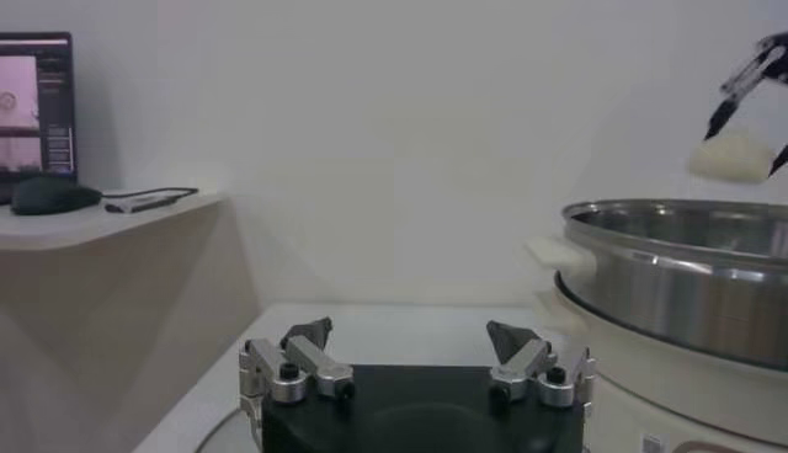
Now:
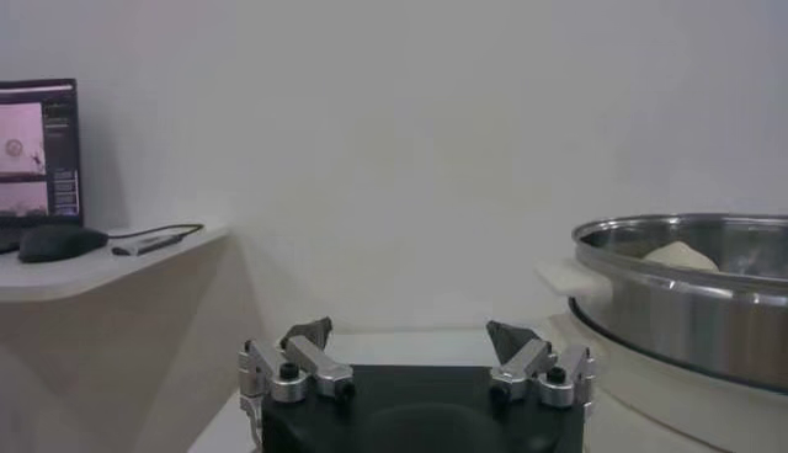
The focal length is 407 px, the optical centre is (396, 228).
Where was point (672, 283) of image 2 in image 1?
[656, 258]
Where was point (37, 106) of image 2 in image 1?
[31, 59]
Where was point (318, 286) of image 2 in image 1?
[310, 256]
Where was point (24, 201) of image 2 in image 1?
[16, 156]
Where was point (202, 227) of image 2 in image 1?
[196, 191]
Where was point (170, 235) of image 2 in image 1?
[164, 196]
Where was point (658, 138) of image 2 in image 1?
[654, 127]
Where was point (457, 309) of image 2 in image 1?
[446, 286]
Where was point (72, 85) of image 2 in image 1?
[67, 40]
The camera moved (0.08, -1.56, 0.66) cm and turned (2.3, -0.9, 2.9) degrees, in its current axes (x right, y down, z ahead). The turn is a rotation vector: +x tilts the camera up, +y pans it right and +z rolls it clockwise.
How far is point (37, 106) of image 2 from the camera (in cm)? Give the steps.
In image 1: (31, 59)
Lens distortion: small
Corrected for the turn = (31, 59) rotated by (-2.3, 0.9, -2.9) degrees = (40, 98)
Parallax in y = 98 − 106 = -8 px, too small to triangulate
Depth by eye ≈ 66.2 cm
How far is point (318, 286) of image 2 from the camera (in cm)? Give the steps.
In image 1: (310, 256)
Lens distortion: small
Corrected for the turn = (310, 256) rotated by (-2.3, 0.9, -2.9) degrees = (318, 277)
Parallax in y = 277 − 286 = -9 px, too small to triangulate
Depth by eye ≈ 72.6 cm
